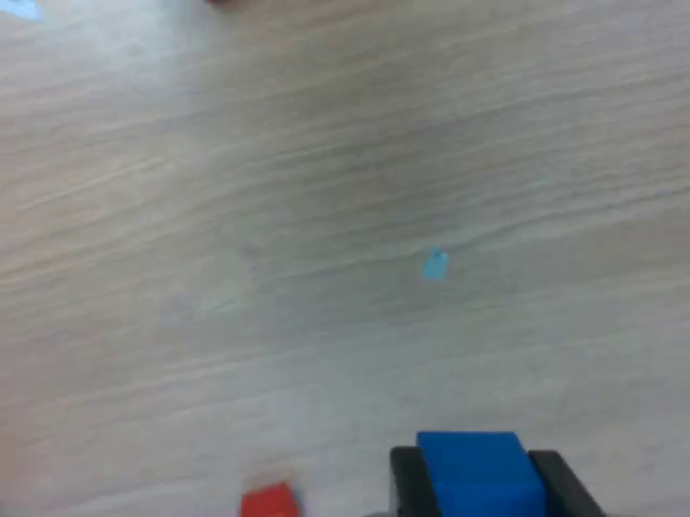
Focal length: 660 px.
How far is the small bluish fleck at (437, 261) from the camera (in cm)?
30.8
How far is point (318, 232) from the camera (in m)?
0.303
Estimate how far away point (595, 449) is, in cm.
34.5
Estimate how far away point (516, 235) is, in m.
0.304
